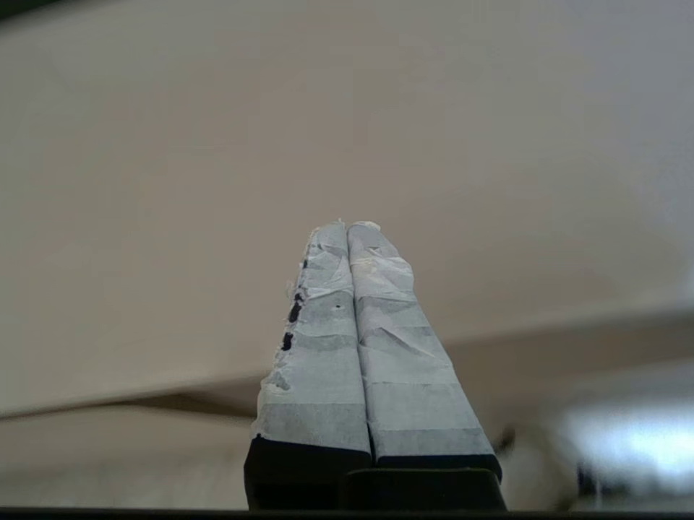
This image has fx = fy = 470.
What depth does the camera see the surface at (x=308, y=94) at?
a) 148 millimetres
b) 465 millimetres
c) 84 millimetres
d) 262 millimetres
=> d
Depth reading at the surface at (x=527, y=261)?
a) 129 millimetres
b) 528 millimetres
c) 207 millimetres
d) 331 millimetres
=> c
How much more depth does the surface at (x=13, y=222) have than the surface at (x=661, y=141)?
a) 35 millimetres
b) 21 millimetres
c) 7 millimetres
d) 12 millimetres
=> a
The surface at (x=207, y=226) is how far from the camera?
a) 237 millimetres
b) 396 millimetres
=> a
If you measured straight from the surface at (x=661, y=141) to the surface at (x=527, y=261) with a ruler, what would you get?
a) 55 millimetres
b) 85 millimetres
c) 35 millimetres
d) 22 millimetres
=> b
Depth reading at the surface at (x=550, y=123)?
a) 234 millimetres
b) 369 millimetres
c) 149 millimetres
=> a
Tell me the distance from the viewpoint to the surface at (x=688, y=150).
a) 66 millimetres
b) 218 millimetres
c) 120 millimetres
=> b
